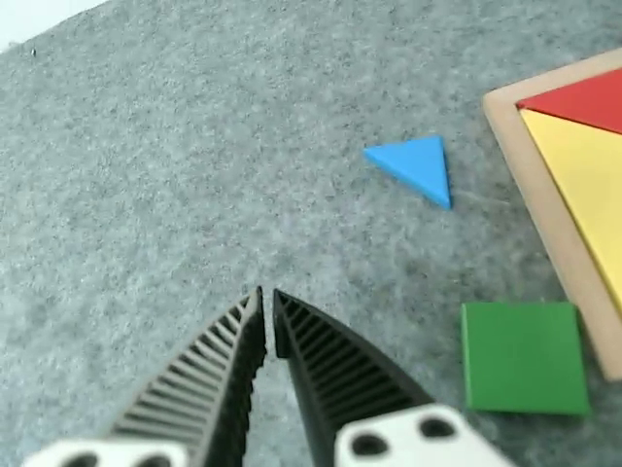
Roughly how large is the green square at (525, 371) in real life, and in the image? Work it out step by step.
True size ≈ 3.5 cm
Edge pixels: (525, 304), (525, 412)
Size in the image = 412 - 304 = 108 px
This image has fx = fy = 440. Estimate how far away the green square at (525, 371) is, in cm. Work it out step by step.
Depth = focal length · true size / size in the image = 440 · 3.5 / 108 = 14.3 cm
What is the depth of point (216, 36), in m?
0.284
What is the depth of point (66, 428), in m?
0.199
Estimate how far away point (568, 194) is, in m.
0.164
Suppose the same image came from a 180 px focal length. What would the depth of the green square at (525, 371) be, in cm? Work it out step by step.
Depth = focal length · true size / size in the image = 180 · 3.5 / 108 = 5.8 cm
